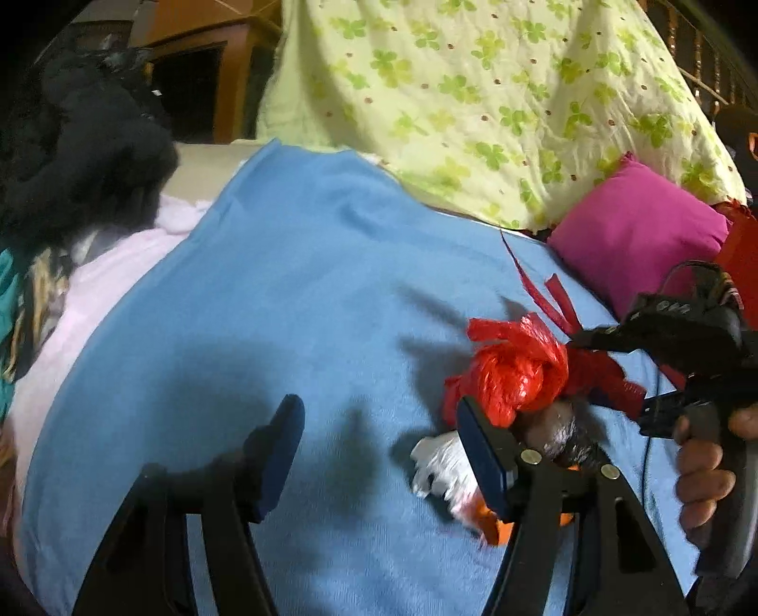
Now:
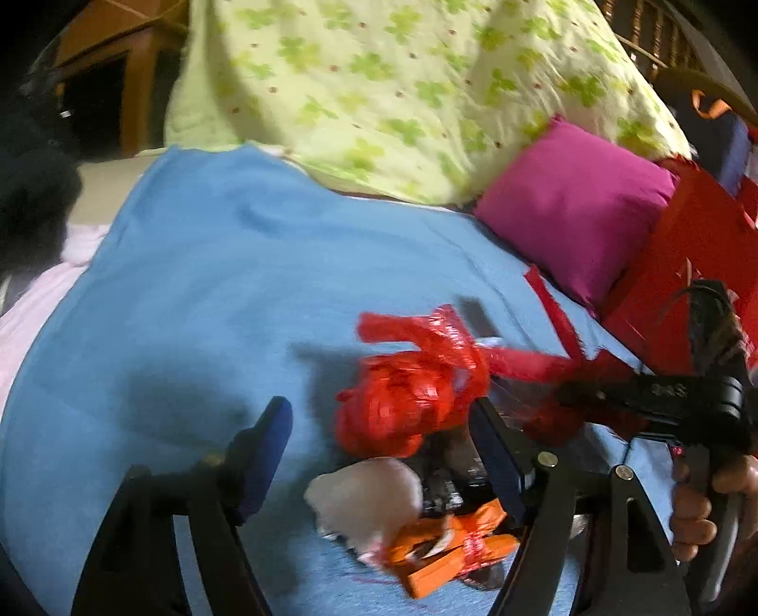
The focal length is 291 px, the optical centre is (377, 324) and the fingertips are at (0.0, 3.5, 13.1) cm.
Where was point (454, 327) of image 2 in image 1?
[539, 330]
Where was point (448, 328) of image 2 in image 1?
[535, 331]
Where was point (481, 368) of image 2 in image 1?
[562, 362]
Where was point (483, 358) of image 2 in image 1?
[563, 355]
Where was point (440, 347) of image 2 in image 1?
[529, 345]
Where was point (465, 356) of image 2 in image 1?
[549, 353]
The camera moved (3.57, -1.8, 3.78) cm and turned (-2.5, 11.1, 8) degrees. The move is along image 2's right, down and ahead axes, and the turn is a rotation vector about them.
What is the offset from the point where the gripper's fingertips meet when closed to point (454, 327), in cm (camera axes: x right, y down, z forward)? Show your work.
Match in image 1: (539, 330)
Lens distortion: too large to triangulate
Estimated depth ≈ 14.8 cm
Right of the camera = (x - centre x) · depth / focal length = (454 - 377) · 14.8 / 291 = 3.9 cm
Down from the camera = (y - centre y) · depth / focal length = (327 - 324) · 14.8 / 291 = 0.2 cm
Offset = (right, down, depth) - fingertips = (3.9, 0.2, 14.8) - (0.0, 3.5, 13.1) = (3.9, -3.3, 1.7) cm
Between the fingers? no
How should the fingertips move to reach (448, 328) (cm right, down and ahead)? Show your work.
Match in image 1: (535, 331)
Lens distortion: too large to triangulate
Estimated depth ≈ 14.7 cm
Right of the camera = (x - centre x) · depth / focal length = (448 - 377) · 14.7 / 291 = 3.6 cm
Down from the camera = (y - centre y) · depth / focal length = (328 - 324) · 14.7 / 291 = 0.2 cm
Offset = (right, down, depth) - fingertips = (3.6, 0.2, 14.7) - (0.0, 3.5, 13.1) = (3.6, -3.3, 1.6) cm
Between the fingers? no
